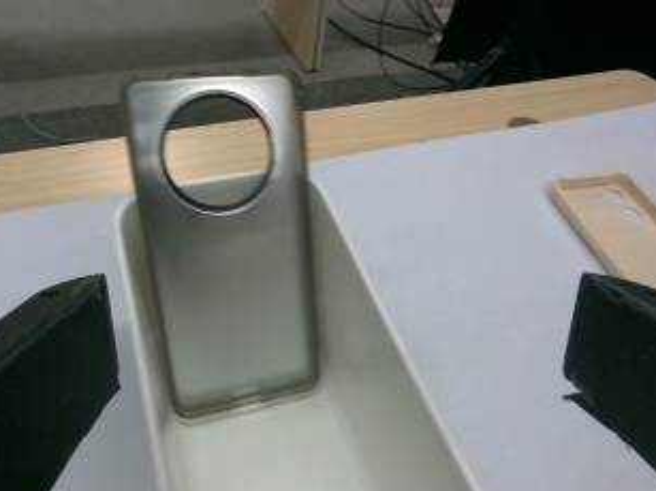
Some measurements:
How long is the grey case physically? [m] 0.165 metres
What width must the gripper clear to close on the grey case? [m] 0.079 metres
